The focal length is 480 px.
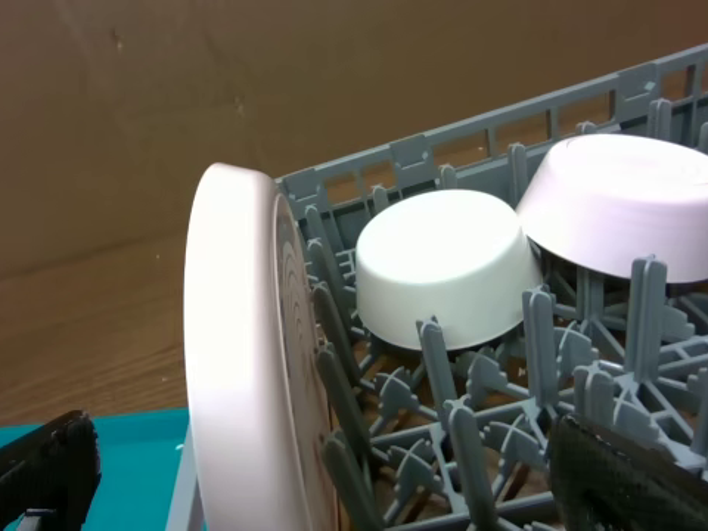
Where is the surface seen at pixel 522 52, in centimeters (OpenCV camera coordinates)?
(19.1, -24.2, 55.2)

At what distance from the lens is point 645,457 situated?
0.075m

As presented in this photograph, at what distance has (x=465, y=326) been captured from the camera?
0.868 feet

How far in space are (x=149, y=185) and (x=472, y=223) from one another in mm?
481

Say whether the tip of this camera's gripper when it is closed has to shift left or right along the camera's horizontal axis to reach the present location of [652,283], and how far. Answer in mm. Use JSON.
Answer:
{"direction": "right", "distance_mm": 143}

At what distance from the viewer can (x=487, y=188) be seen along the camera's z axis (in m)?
0.423

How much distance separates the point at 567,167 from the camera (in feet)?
0.949

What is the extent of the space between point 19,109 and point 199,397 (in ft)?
1.998

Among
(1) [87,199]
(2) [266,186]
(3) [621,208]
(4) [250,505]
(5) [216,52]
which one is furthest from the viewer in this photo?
(1) [87,199]

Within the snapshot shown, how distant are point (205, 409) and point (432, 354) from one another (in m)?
0.132

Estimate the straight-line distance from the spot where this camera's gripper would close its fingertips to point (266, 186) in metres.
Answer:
0.101

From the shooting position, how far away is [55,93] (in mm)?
547

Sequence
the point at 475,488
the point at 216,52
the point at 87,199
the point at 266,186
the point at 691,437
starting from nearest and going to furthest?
1. the point at 266,186
2. the point at 475,488
3. the point at 691,437
4. the point at 216,52
5. the point at 87,199

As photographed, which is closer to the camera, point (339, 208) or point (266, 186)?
point (266, 186)

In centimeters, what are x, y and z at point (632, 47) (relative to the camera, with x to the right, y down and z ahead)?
(31.4, -24.6, 55.7)

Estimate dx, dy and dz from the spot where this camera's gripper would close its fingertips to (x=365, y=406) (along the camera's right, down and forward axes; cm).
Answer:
(1.3, 5.6, 21.3)

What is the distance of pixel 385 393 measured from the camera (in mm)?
283

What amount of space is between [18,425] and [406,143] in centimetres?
41.3

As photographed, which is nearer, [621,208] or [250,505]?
[250,505]

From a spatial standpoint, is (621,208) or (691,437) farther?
(621,208)

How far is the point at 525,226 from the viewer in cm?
30.2

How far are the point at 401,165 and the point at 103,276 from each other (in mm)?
416

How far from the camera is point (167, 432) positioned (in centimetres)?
33.3

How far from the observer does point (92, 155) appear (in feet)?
1.936

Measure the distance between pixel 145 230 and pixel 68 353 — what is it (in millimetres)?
229

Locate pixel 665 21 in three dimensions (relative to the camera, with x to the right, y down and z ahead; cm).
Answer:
(34.3, -26.9, 54.5)

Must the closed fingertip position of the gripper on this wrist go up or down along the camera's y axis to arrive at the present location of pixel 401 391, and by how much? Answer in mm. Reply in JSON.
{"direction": "down", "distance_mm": 40}
